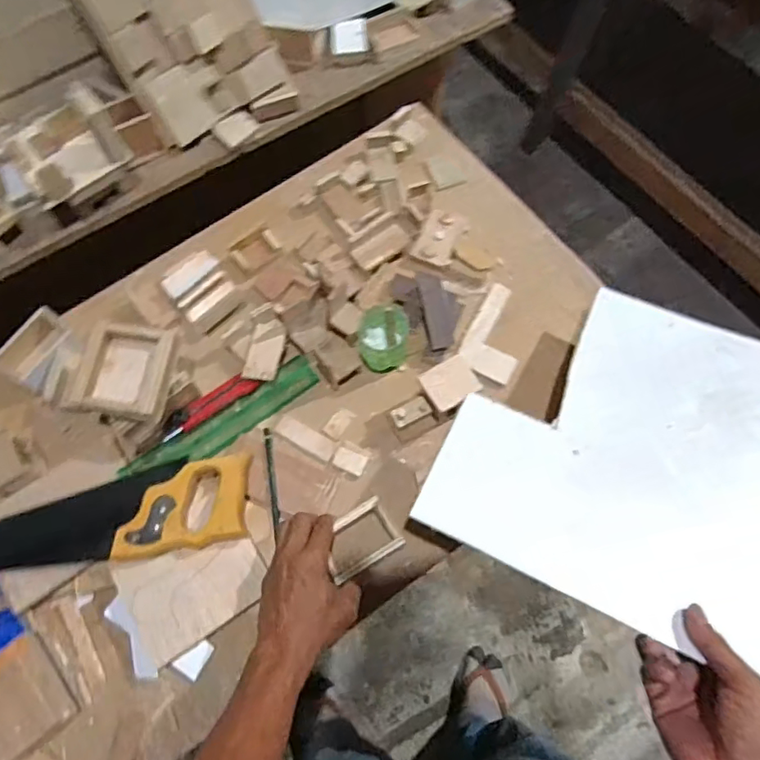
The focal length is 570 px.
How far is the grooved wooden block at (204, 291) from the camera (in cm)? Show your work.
Endpoints: (179, 262), (224, 319)
Real span ≈ 9.1 cm
Span in pixels = √((224 - 179)² + (319 - 262)²) = 73 px
Distance = focal length × real span / span in pixels = 570 × 9.1 / 73 = 71.1 cm
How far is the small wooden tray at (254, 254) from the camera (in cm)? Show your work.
Endpoints: (235, 264), (274, 238)
Real span ≈ 6.2 cm
Span in pixels = √((274 - 235)² + (264 - 238)²) = 47 px
Distance = focal length × real span / span in pixels = 570 × 6.2 / 47 = 75.2 cm
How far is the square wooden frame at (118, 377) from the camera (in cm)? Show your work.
Endpoints: (79, 362), (169, 379)
Real span ≈ 9.9 cm
Span in pixels = √((169 - 79)² + (379 - 362)²) = 92 px
Distance = focal length × real span / span in pixels = 570 × 9.9 / 92 = 61.3 cm
